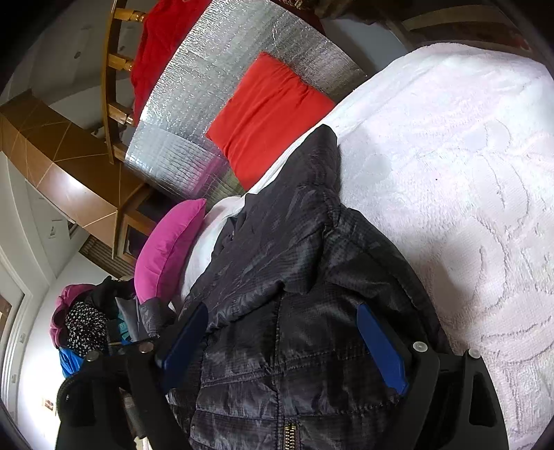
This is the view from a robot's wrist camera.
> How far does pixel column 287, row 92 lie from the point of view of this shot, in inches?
Looks like 20.9 in.
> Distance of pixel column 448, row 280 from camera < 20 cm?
Yes.
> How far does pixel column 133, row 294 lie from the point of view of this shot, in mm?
I'd estimate 827 mm.
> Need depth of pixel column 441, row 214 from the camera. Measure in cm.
Estimated at 12.4 cm.
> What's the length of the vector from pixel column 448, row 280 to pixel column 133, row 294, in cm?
About 111.2 cm.
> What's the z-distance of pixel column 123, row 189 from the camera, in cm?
Somewhere near 84.2 cm.
